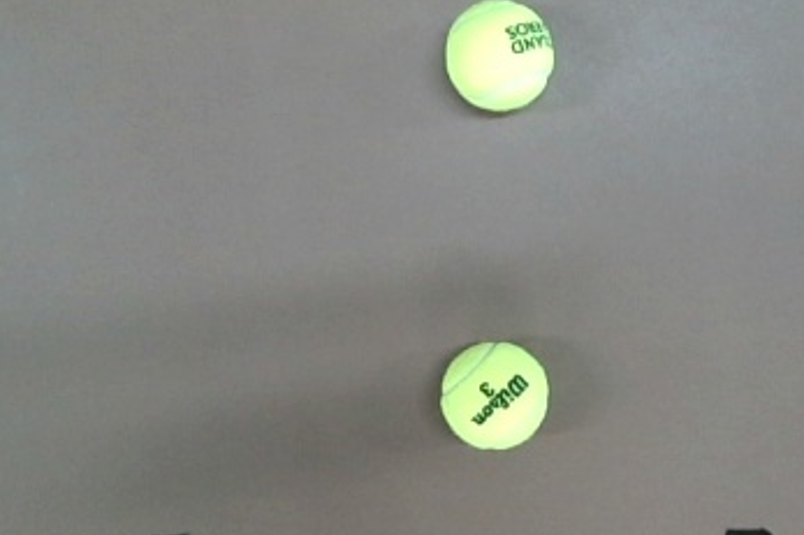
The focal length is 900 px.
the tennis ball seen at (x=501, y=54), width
Roughly 6.6 centimeters

